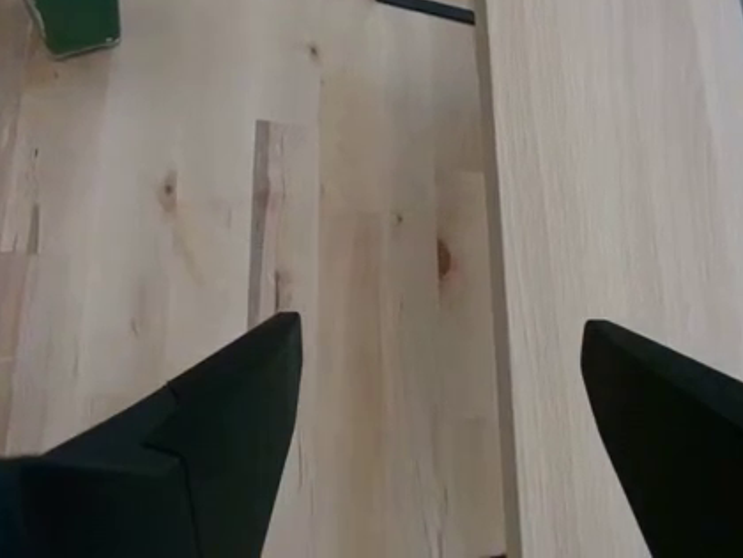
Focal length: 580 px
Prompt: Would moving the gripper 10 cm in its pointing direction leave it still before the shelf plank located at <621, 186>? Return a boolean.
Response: True

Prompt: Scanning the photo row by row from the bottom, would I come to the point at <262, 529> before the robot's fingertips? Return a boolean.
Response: True.

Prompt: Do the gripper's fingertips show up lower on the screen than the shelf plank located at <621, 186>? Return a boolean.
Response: True.

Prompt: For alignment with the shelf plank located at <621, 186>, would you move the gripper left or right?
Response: Right.

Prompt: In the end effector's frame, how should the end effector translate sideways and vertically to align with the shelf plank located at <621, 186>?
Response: 10.7 cm to the right and 2.1 cm down.

